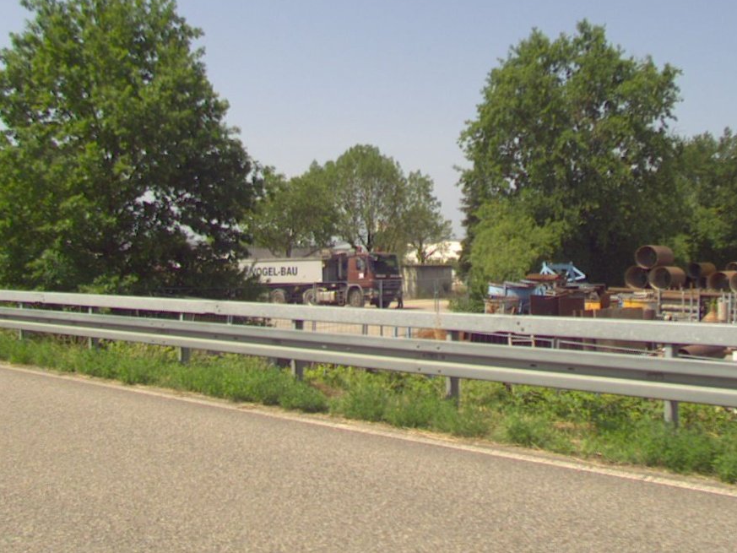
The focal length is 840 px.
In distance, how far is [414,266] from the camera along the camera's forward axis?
7109 cm

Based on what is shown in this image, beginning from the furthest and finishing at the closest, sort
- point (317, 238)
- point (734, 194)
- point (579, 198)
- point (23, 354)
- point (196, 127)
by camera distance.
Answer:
point (734, 194) → point (317, 238) → point (579, 198) → point (196, 127) → point (23, 354)

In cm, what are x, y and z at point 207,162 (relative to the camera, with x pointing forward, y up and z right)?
(1947, 258, -375)

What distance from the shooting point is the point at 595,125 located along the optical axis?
162 feet

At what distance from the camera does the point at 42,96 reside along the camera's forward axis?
1736 centimetres

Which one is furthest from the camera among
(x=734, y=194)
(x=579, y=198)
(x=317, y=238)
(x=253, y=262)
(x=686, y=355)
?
(x=734, y=194)

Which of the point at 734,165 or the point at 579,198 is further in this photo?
the point at 734,165

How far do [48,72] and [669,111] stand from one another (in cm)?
3749

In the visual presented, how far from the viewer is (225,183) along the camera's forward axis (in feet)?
60.5

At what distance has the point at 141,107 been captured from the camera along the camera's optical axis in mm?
16349

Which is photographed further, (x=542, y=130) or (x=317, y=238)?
(x=317, y=238)

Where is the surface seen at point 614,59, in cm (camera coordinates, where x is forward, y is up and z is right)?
(4600, 1156, 1349)

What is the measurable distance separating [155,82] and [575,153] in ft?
108

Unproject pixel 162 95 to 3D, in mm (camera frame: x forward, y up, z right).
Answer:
(17459, 3689, -4317)

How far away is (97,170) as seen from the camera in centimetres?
1690

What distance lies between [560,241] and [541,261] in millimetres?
2403

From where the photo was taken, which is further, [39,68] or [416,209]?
[416,209]

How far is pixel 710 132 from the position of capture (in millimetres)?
68400

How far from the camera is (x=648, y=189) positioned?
49900 millimetres

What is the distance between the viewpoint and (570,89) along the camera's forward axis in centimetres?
4555

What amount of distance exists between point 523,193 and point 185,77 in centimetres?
2891

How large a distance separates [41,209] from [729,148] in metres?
61.7

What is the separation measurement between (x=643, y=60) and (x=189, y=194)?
109ft
